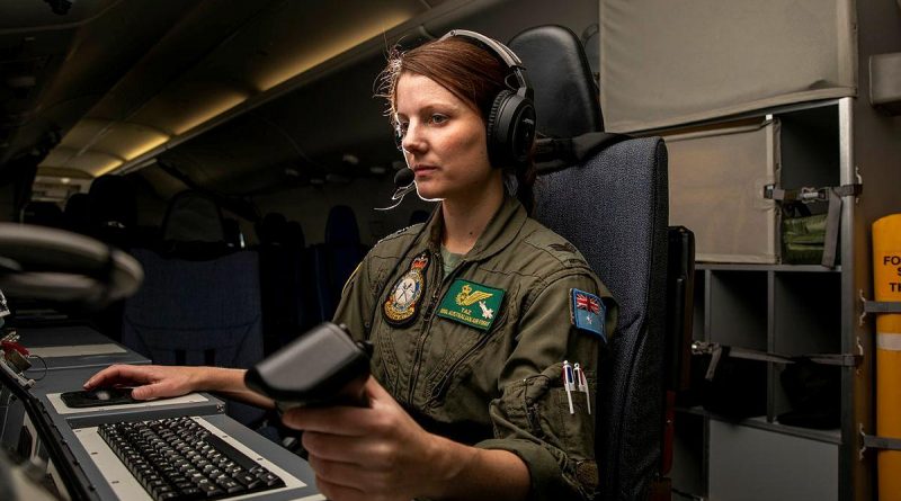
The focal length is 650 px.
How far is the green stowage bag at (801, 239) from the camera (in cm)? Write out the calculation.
Edge pixels: (804, 216), (804, 264)
True span: about 15.8 cm
Span in the image = 264 - 216 = 48 px
Depth = focal length * true span / span in the image = 650 * 15.8 / 48 = 214.0 cm
